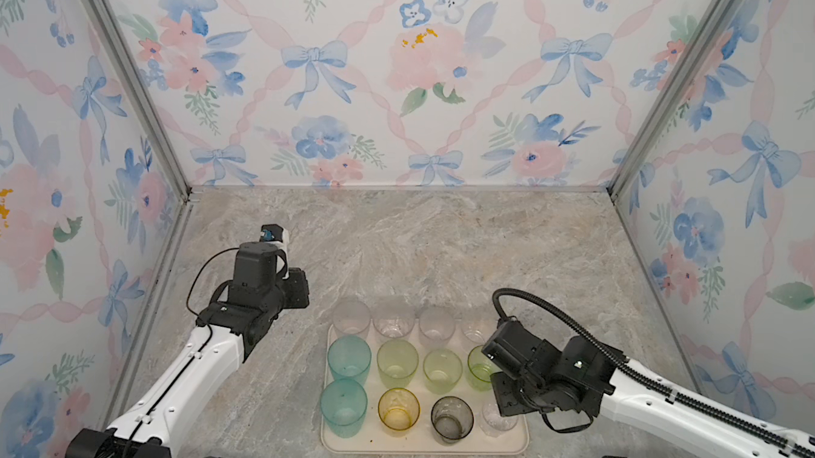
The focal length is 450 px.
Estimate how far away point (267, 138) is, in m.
1.15
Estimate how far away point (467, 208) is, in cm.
121.2
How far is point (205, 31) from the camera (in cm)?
94.8
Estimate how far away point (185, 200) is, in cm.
125.6
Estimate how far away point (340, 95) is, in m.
1.07
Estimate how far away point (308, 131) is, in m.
1.15
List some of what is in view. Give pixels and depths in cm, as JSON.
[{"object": "yellow cup", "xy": [399, 411], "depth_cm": 85.7}, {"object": "grey smoky cup", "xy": [452, 420], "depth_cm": 84.5}, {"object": "small green cup", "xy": [442, 370], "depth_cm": 90.5}]
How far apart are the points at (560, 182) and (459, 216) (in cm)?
33.3
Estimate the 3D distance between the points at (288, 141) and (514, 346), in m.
0.80
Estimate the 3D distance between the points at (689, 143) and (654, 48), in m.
0.22
